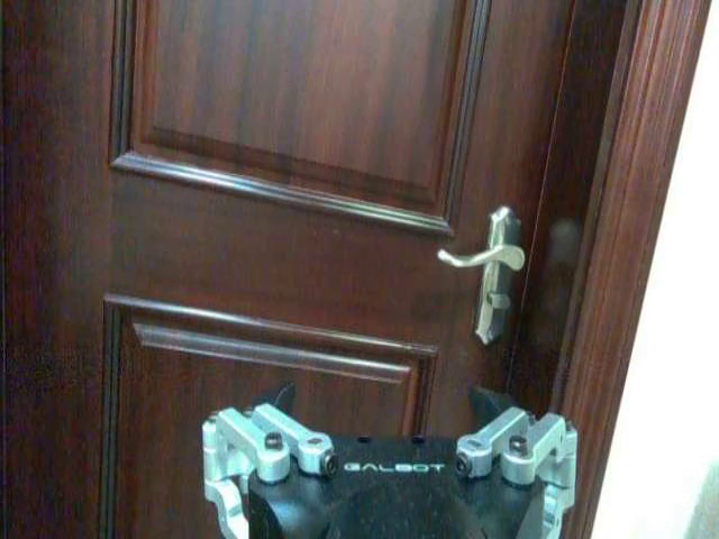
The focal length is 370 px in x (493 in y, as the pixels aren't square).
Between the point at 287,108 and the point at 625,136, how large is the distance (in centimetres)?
41.5

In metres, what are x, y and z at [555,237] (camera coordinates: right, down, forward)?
(0.259, -0.036, 0.503)

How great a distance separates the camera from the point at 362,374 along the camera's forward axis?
55.8 centimetres

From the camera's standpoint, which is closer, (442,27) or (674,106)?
(674,106)

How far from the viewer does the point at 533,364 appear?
522mm

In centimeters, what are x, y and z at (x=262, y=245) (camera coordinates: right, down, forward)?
(-14.4, -2.9, 51.5)

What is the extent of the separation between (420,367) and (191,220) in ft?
1.200

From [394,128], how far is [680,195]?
36.7 cm

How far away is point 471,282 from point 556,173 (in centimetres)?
16.2

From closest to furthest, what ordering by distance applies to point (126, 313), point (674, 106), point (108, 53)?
point (674, 106)
point (108, 53)
point (126, 313)

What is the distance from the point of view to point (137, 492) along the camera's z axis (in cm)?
54.9

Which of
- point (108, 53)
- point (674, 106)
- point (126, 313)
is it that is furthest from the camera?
point (126, 313)

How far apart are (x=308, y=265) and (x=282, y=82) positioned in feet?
0.616

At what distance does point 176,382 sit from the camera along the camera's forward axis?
0.529m

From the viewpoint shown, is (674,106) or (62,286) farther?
(62,286)

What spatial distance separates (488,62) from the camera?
1.687 ft

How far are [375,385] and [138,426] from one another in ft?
1.144

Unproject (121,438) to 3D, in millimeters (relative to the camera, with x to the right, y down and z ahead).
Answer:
(-355, 181, 533)

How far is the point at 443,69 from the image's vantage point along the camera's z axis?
1.673 ft

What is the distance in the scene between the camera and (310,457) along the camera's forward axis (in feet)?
0.489

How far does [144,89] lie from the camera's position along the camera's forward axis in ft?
1.546

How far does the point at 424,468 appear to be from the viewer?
15.0 centimetres
